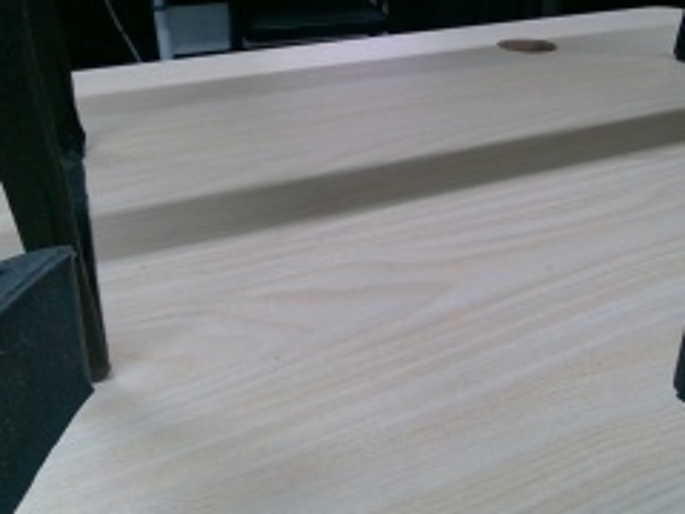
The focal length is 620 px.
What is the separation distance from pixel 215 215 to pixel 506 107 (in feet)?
0.709

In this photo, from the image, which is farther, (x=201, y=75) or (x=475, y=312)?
(x=201, y=75)

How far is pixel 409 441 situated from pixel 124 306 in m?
0.113

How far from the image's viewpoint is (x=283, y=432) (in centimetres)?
17.1

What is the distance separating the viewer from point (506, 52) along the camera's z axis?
0.513 meters

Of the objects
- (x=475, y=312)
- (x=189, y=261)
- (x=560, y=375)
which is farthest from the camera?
(x=189, y=261)

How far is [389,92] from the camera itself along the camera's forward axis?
42.1cm

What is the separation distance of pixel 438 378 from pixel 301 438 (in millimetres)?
46

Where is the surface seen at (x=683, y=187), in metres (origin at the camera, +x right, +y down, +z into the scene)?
(0.162, -0.033, 0.297)

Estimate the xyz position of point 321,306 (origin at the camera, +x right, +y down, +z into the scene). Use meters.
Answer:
(-0.008, 0.017, 0.218)

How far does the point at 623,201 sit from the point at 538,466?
0.167 m

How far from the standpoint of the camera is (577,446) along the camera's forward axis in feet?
0.547

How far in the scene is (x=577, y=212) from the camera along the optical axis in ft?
0.904

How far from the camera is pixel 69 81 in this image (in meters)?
0.321

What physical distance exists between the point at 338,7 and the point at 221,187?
1.612 meters

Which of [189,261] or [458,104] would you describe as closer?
[189,261]

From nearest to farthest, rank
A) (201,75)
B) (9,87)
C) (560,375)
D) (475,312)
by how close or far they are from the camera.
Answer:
(9,87) < (560,375) < (475,312) < (201,75)

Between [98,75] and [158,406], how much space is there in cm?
36.9

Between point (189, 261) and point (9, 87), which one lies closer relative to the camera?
point (9, 87)

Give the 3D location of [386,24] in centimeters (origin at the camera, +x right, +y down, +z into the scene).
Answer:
(11.9, -63.3, 167.1)

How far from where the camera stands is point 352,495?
0.154m

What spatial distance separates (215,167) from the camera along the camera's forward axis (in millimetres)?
319

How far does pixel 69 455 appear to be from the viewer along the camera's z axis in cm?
16.3
